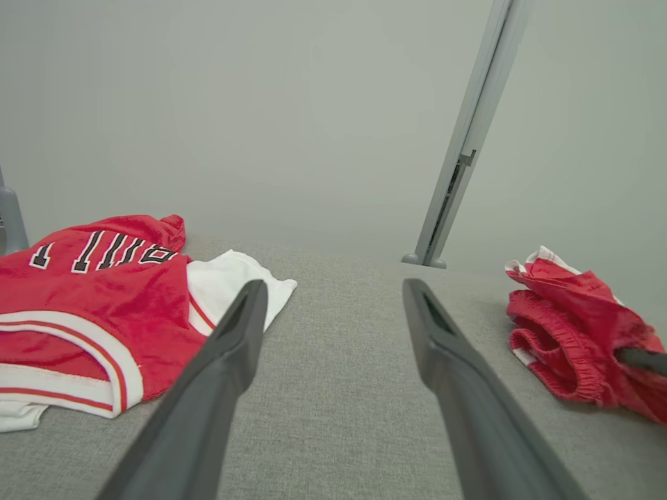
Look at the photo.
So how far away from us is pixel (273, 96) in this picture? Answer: ~0.684 m
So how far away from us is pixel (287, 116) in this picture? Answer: ~0.702 m
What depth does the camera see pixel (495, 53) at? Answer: ~0.659 m
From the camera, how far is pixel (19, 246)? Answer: ~0.816 m
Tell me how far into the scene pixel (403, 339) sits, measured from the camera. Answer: ~0.314 m
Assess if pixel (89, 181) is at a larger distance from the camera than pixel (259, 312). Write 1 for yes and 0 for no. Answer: 1
